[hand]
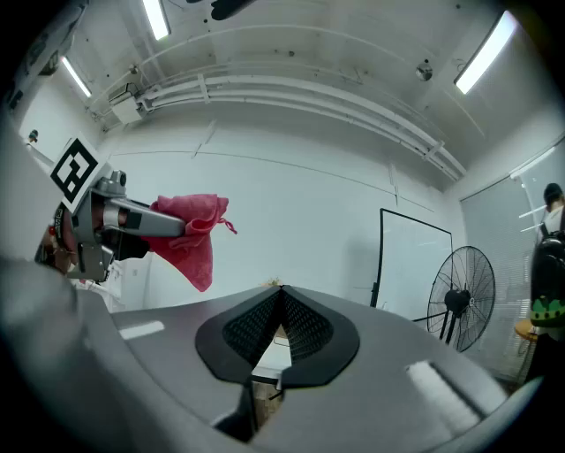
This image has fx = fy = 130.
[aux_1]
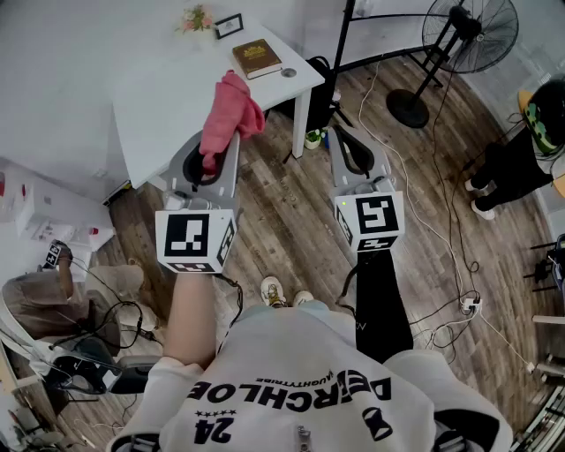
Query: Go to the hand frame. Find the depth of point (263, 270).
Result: 100.2 cm.
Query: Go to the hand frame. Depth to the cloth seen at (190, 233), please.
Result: 15.9 cm.
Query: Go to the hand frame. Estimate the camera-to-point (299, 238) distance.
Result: 109.9 cm.
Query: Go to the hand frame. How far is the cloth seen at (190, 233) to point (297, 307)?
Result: 16.0 cm.
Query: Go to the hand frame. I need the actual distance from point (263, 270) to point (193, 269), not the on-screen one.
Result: 86.7 cm.
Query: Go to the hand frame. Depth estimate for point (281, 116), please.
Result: 157.2 cm.
